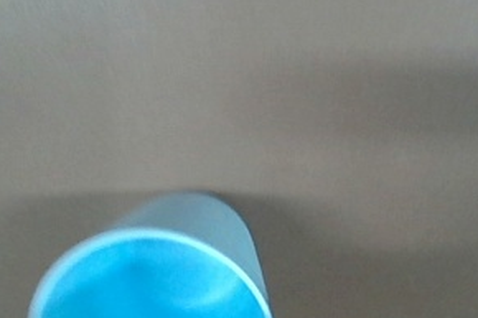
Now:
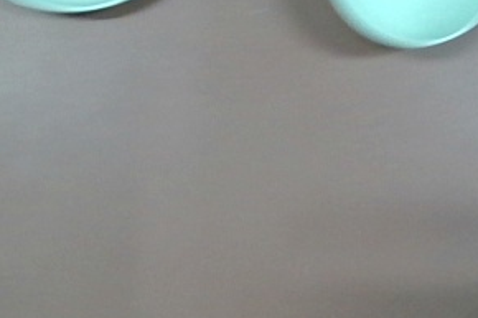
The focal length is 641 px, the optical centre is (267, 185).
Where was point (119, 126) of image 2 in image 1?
out of view
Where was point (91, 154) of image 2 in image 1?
out of view
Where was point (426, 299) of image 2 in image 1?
out of view
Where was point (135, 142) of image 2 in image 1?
out of view
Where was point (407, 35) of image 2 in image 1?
out of view
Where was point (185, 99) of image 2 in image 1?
out of view
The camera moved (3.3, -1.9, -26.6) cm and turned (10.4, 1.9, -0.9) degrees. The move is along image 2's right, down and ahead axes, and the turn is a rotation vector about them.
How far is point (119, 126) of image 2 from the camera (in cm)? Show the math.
In image 1: out of view, so can't triangulate
Depth by eye ≈ 51.9 cm
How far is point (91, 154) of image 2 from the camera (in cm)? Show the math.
In image 1: out of view, so can't triangulate
Depth by eye ≈ 52.0 cm
